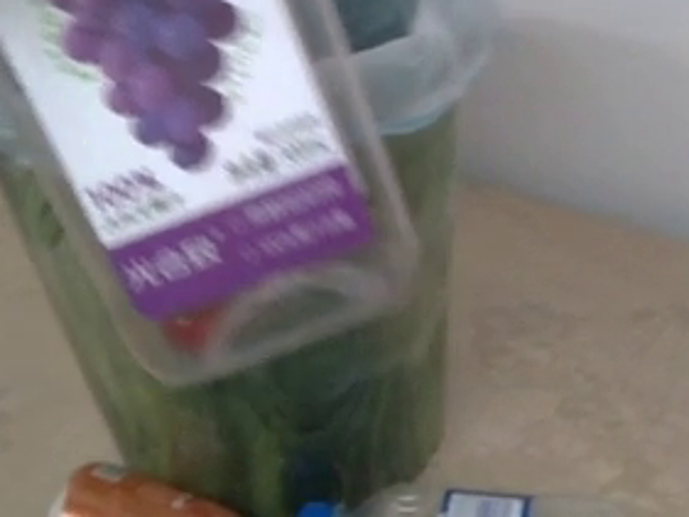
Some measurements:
Counting pixel columns from the left edge, does the white grape label seen at (140, 18) come before the middle column? Yes
With scissors working up from the picture's bottom, which of the purple grape label seen at (185, 268) or the white grape label seen at (140, 18) do they reach first? The purple grape label
If the camera pans right, does the white grape label seen at (140, 18) leave the frame later or earlier than whatever is at the centre right now? Earlier
